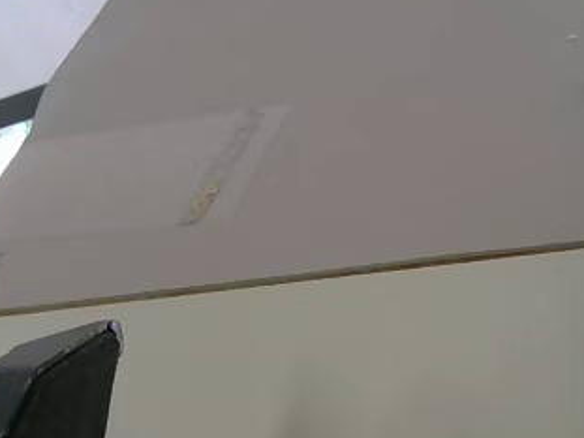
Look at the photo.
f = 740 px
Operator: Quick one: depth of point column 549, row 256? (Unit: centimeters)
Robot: 18.3 centimeters.
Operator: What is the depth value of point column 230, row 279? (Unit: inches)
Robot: 8.8 inches.
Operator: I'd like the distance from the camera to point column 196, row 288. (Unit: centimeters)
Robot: 22.6 centimeters.
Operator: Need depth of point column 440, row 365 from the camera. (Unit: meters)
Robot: 0.166 meters.
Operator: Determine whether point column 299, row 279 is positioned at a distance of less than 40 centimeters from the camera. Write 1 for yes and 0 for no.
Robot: 1
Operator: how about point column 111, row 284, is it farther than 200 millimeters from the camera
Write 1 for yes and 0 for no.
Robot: 1
